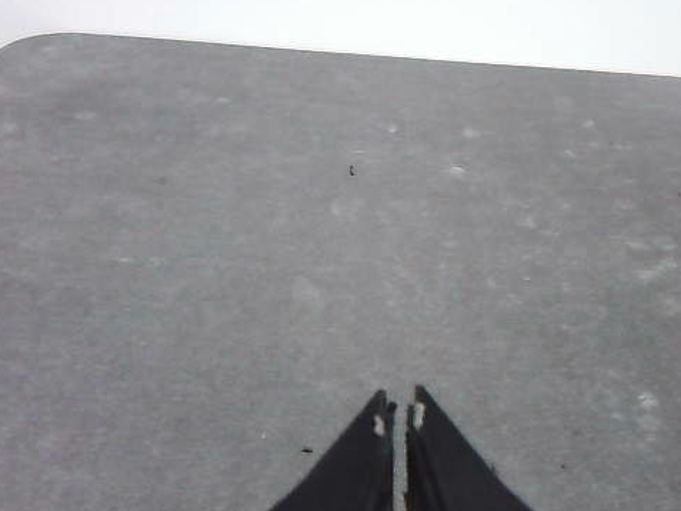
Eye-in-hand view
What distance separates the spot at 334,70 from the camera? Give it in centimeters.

I'd say 65.5 centimeters.

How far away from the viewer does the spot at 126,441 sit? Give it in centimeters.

Roughly 26.0 centimeters from the viewpoint.

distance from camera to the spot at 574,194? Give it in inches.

17.6 inches.

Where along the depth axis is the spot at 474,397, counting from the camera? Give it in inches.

11.1 inches or so.

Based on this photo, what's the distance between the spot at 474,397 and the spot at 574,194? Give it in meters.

Approximately 0.223 meters.

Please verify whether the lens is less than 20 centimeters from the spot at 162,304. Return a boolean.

False

